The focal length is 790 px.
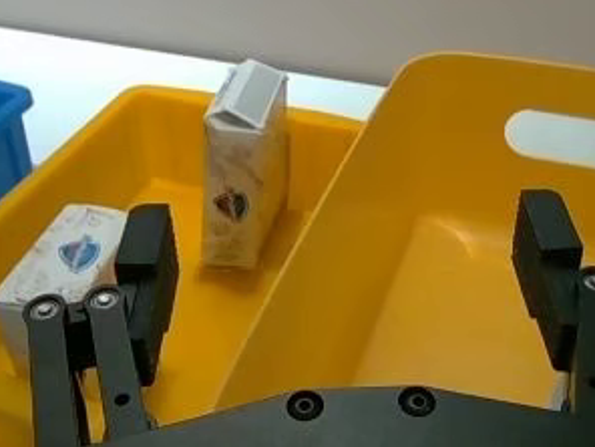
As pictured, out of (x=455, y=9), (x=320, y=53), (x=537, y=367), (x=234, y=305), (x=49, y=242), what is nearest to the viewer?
(x=49, y=242)

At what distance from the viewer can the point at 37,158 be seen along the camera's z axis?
1.811ft

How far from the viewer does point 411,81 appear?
1.367 ft

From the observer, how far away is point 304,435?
4.59 inches

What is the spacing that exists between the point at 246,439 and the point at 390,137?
0.994ft

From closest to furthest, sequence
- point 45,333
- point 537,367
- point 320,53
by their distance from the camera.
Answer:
1. point 45,333
2. point 537,367
3. point 320,53

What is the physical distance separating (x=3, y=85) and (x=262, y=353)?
306mm

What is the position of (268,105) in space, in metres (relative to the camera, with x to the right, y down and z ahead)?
(-0.015, -0.062, 0.411)

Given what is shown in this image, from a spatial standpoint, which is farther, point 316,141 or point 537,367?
point 316,141

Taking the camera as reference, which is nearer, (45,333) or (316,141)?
(45,333)

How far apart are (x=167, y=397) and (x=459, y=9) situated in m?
0.334

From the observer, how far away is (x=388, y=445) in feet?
0.373

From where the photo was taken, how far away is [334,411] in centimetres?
12.0

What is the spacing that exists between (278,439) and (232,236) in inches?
12.71

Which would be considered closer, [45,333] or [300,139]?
[45,333]

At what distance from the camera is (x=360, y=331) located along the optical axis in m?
0.402

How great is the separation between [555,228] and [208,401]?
249 millimetres

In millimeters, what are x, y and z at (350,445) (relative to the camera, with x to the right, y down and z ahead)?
(8, 31, 114)

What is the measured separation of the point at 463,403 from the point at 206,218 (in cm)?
32.4

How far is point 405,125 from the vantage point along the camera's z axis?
422 mm

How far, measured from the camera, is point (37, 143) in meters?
0.564

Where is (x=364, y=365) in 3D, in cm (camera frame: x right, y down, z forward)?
(3.3, 6.9, 39.9)

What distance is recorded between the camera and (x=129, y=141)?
49.1 cm
